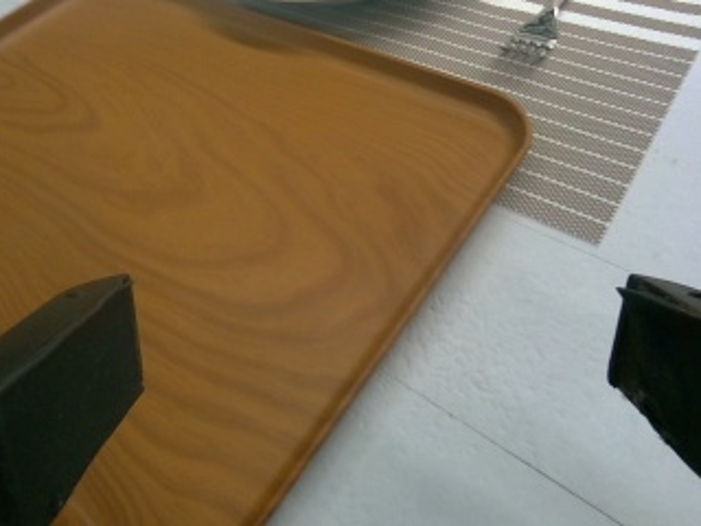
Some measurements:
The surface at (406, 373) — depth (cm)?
18.5 centimetres

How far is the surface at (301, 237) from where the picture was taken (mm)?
219 millimetres

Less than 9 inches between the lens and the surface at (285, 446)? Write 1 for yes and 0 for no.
1

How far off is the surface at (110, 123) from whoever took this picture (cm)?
27.6 centimetres

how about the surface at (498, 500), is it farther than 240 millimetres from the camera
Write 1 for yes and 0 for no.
0

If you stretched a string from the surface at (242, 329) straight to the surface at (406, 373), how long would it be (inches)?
2.7 inches

